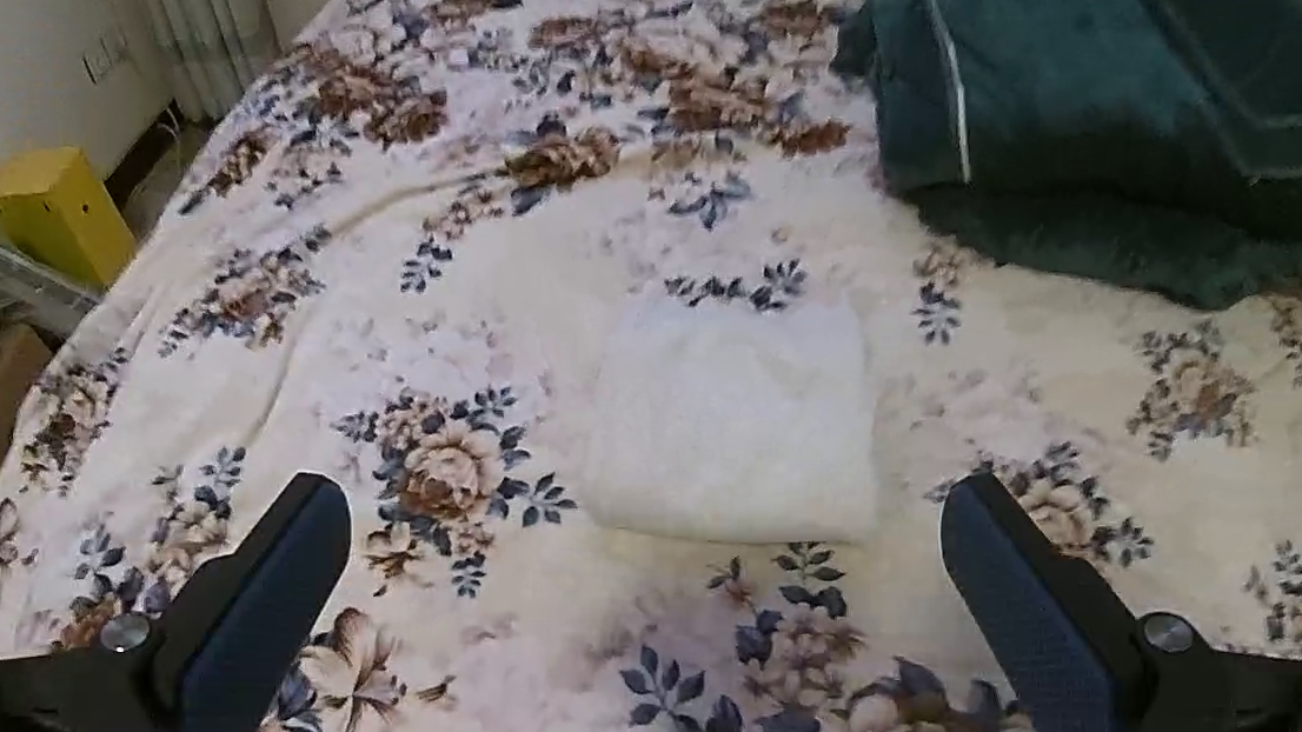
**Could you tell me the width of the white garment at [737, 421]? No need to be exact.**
approx. 10 inches

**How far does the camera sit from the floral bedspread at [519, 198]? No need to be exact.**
approx. 35 inches

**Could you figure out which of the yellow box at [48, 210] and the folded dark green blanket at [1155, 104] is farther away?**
the yellow box

